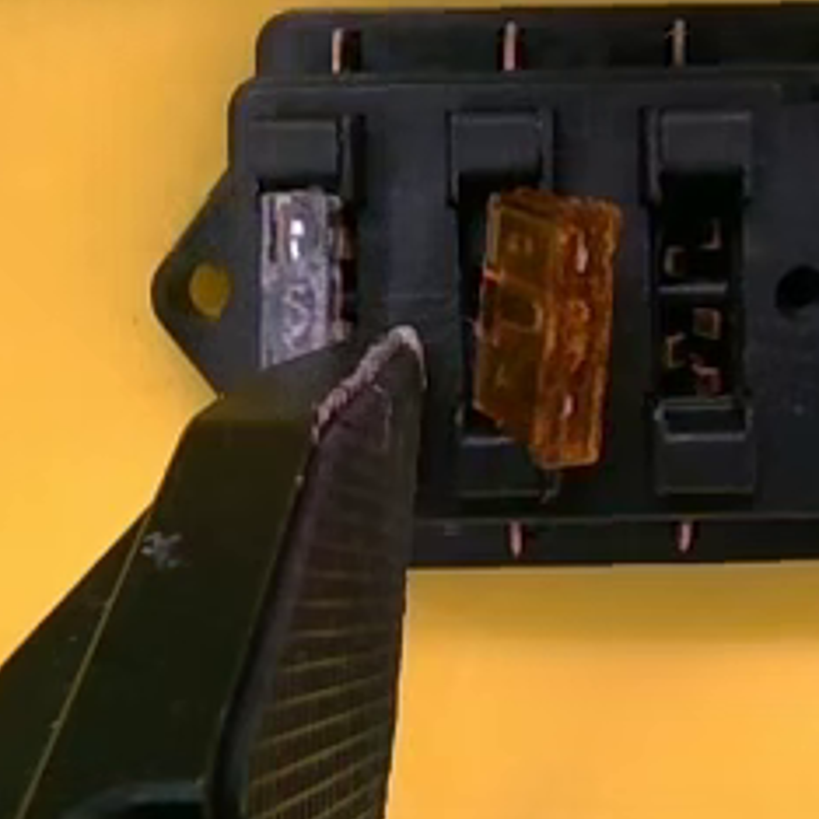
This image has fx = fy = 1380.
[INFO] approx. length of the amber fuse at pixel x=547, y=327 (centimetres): 2
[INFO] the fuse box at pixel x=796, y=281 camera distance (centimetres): 10
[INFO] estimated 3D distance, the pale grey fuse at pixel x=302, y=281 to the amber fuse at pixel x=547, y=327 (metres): 0.02
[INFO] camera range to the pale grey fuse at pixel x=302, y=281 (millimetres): 103
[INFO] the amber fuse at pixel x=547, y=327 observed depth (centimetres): 10
